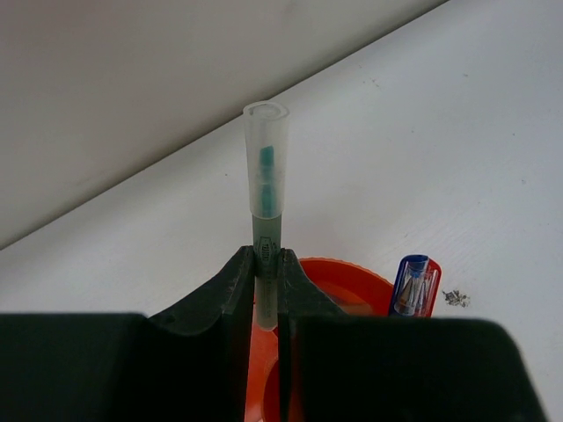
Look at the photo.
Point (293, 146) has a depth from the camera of 34.1 cm.
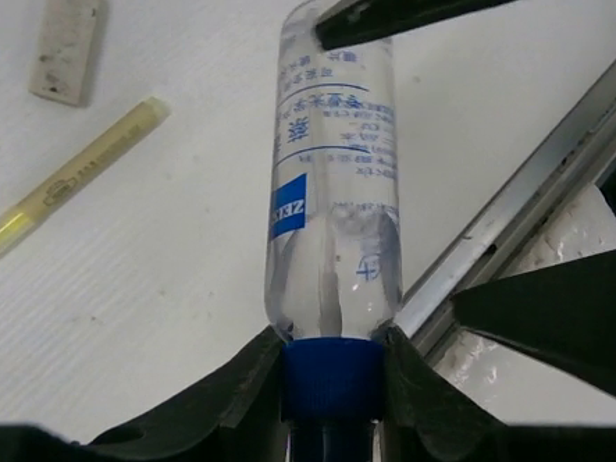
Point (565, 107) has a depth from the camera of 37.4 cm.
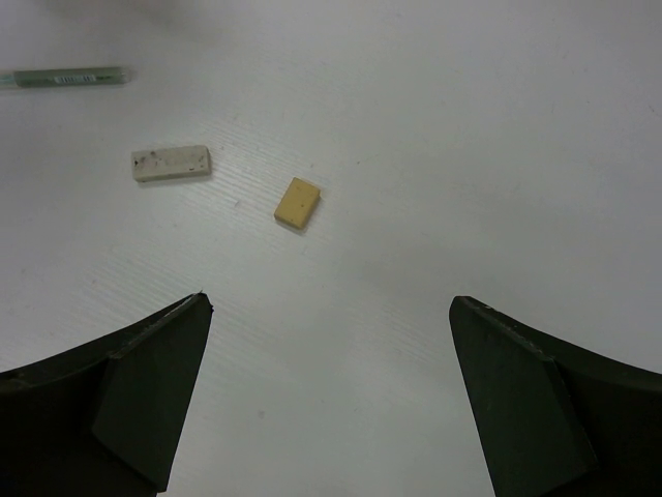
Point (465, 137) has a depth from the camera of 32.6 cm.
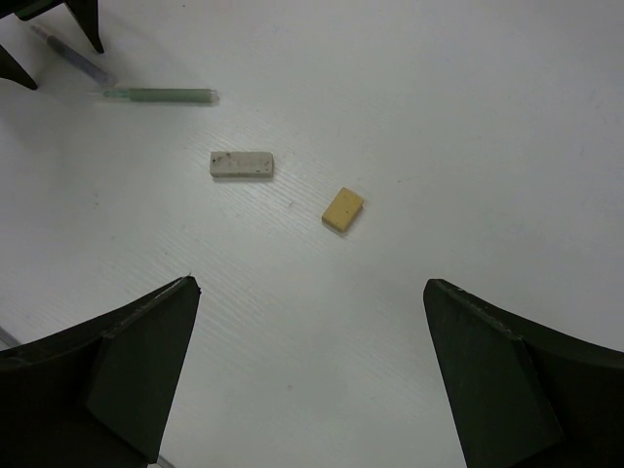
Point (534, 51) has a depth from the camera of 37.9 cm.
